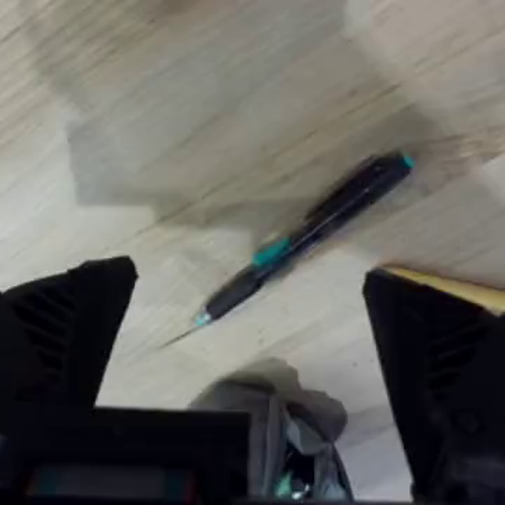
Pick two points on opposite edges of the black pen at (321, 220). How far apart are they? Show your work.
Physical size ≈ 14.6 cm
Opposite edges: (192, 326), (403, 154)
Apparent size = √((403 − 192)² + (326 − 154)²) = 272 px
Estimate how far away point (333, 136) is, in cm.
23.7
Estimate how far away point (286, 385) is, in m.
0.32
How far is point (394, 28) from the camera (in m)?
0.21
